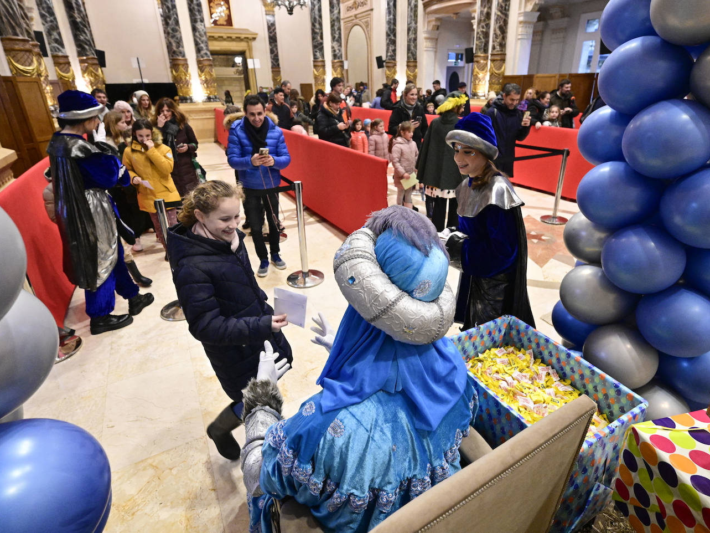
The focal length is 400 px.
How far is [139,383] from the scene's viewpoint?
2802mm

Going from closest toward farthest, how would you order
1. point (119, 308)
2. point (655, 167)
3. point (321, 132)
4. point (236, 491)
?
1. point (655, 167)
2. point (236, 491)
3. point (119, 308)
4. point (321, 132)

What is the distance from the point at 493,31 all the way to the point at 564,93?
640 centimetres

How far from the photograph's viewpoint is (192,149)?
4.81 metres

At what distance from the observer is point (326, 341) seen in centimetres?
139

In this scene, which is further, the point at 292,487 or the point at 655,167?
the point at 655,167

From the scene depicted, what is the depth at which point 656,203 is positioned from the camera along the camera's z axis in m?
1.77

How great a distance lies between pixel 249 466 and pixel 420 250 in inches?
32.6

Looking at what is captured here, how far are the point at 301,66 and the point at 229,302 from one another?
2122cm

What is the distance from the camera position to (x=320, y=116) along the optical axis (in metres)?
6.13

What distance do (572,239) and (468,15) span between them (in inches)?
720

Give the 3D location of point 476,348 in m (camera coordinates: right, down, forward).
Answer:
(0.60, 0.40, 1.94)

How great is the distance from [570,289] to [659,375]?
0.59 meters

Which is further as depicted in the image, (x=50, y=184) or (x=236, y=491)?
(x=50, y=184)

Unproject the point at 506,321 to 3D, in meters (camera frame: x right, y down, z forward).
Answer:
(0.78, 0.28, 2.04)

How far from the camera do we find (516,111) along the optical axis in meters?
4.83

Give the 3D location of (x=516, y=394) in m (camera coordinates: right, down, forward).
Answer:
(0.71, 0.56, 1.73)

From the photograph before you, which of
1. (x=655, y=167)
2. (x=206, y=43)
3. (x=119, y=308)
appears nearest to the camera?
(x=655, y=167)

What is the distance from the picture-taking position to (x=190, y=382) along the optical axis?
2799mm

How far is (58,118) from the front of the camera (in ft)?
8.83

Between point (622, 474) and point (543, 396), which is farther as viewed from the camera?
point (543, 396)

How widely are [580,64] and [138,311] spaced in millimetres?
16182

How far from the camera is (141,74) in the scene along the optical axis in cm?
1543
